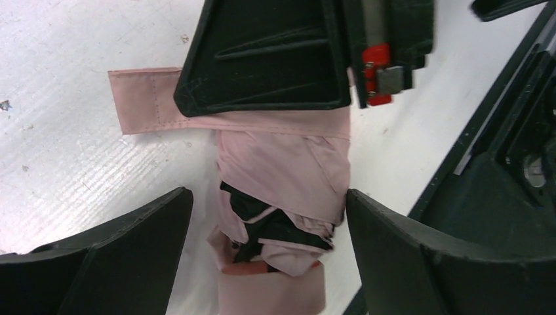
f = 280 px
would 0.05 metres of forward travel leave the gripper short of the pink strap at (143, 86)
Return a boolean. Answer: False
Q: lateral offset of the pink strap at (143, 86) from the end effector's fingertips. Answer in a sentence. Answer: The horizontal offset in the image from the tool tip to the pink strap at (143, 86) is 5.4 centimetres left.
